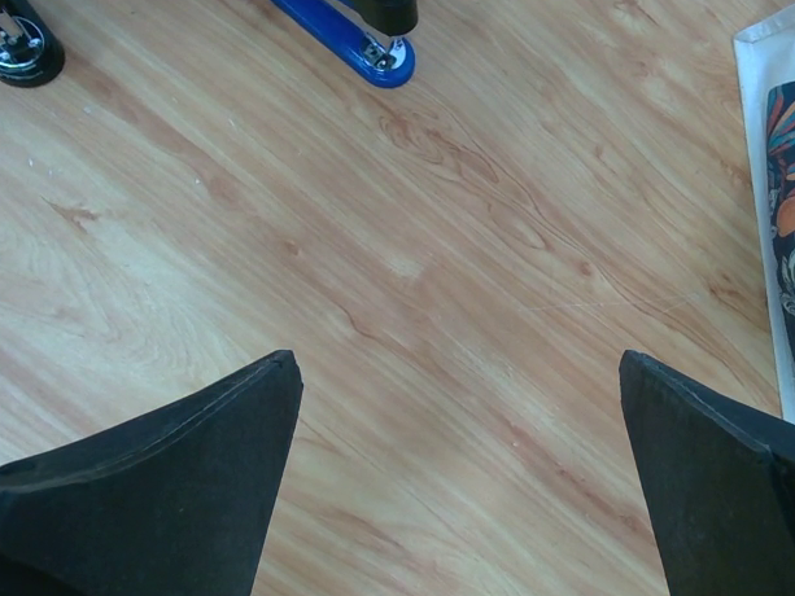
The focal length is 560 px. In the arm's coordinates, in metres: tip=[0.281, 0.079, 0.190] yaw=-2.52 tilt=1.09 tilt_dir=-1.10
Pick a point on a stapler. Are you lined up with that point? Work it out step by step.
Stapler: at (370, 45)
Where the gripper would land if lowered straight down: (372, 388)
Error right in the image ≈ -0.008 m
Error up in the image ≈ 0.204 m
Image right, in the arm's axes = (cos(yaw), sin(yaw)) = (cos(-2.52), sin(-2.52)) = (-0.813, -0.582)
Image up, in the arm's axes = (-sin(yaw), cos(yaw)) = (0.582, -0.813)
Move = error right × image right + error up × image up = -0.008 × (-0.813, -0.582) + 0.204 × (0.582, -0.813) = (0.125, -0.161) m
Goal = tip + move = (0.281, 0.079) + (0.125, -0.161) = (0.406, -0.082) m
Length of the move = √(0.125² + (-0.161)²) = 0.204 m
Lined up (within 0.02 m)? 0.204 ≥ 0.02, so no
